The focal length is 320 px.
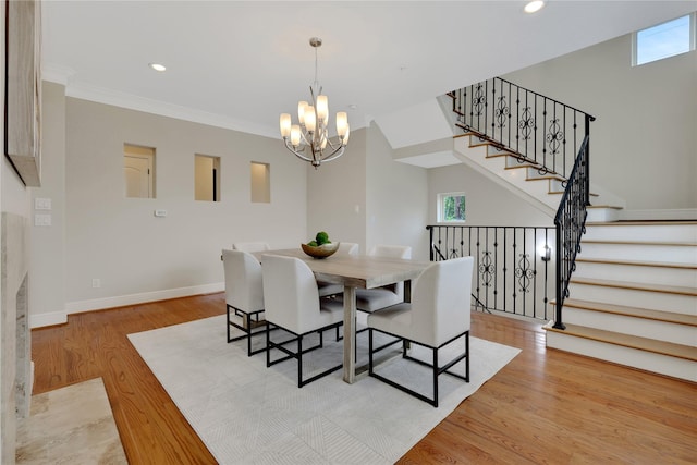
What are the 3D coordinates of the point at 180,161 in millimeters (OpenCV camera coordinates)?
(-2432, -1023, 4590)

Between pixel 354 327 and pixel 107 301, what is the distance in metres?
3.61

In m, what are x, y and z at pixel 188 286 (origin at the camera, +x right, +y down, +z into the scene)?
(-2.37, 0.81, 4.71)

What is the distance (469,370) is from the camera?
238 cm

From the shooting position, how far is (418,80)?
3725 mm

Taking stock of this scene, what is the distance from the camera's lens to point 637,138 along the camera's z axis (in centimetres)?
446

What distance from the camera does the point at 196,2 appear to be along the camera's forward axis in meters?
2.36

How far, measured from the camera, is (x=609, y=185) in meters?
4.73

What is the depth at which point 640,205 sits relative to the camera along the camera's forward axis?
4.43 meters

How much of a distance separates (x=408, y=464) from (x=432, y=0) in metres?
2.98

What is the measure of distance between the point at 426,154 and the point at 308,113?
3.05 m

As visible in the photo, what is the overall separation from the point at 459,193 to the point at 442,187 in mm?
357

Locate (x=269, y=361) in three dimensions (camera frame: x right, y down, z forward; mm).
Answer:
(-618, 1006, 2484)

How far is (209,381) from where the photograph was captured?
2.25 meters

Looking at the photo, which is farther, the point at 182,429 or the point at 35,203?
the point at 35,203

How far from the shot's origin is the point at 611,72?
4.66 meters

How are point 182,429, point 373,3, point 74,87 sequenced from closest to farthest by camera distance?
point 182,429 < point 373,3 < point 74,87

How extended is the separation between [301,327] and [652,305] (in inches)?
115

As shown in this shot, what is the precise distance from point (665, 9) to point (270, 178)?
5.02 meters

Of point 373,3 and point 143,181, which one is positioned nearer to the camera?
point 373,3

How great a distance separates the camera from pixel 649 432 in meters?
1.71

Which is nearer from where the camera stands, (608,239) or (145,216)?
(608,239)

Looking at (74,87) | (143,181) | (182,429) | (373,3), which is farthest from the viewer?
(143,181)
